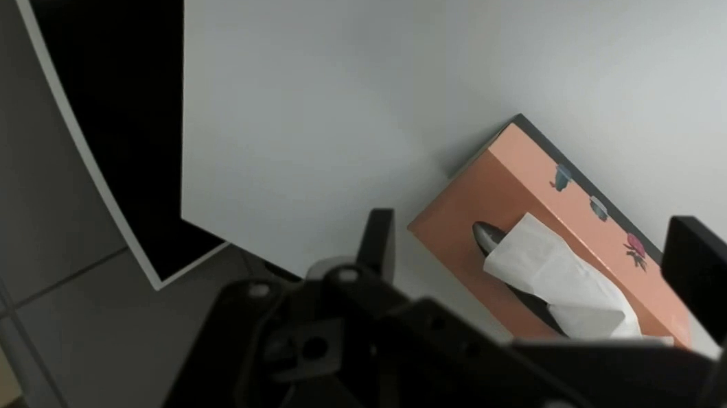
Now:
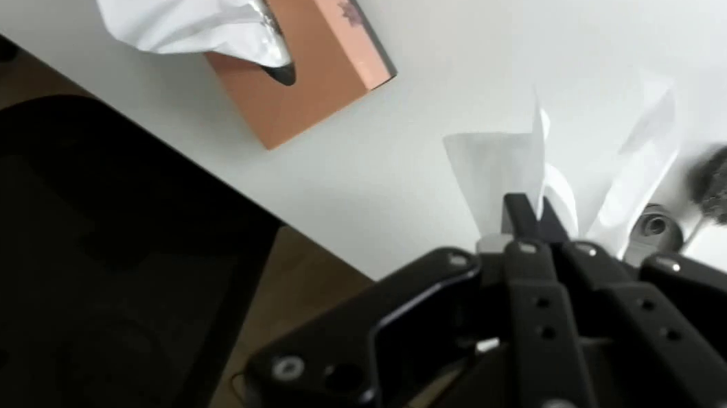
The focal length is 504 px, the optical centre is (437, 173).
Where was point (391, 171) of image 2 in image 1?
hidden
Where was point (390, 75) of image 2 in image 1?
hidden
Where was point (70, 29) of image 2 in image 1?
hidden
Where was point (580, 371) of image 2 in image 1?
on the gripper
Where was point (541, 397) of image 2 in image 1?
on the gripper
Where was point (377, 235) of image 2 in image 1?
out of view
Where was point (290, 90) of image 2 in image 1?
hidden
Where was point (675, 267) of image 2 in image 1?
on the gripper
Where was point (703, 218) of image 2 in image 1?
out of view
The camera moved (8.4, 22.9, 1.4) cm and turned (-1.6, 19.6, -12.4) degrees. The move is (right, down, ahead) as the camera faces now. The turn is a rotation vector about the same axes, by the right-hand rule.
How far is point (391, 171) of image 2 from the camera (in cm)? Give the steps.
Match in image 1: hidden, so can't triangulate
Depth ≈ 59.0 cm
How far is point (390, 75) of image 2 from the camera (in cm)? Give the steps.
Match in image 1: hidden, so can't triangulate
Depth ≈ 51.3 cm
